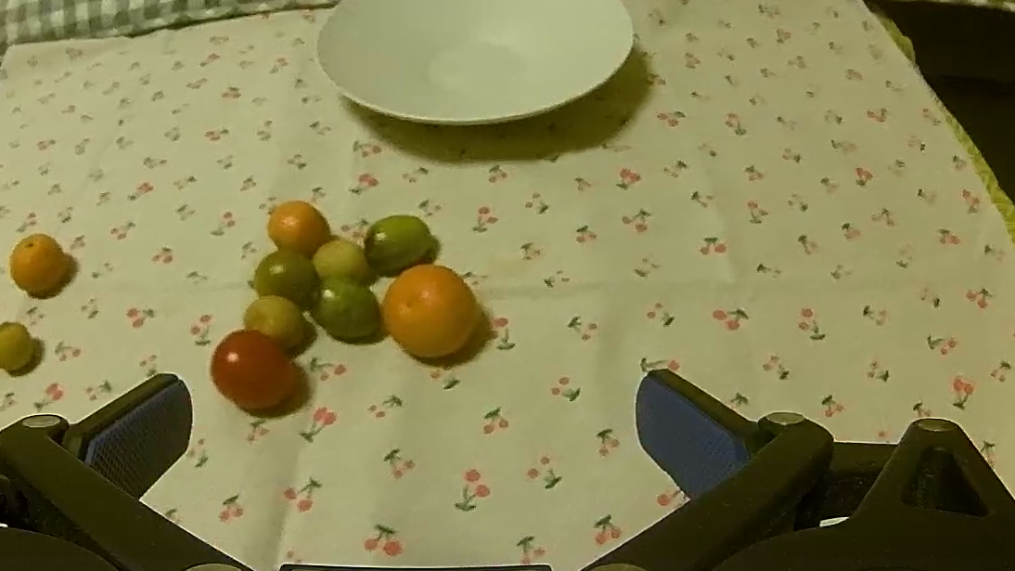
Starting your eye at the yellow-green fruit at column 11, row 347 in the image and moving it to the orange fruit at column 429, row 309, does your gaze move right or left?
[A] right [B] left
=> A
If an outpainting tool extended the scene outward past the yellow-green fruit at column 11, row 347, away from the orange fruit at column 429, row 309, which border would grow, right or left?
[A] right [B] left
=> B
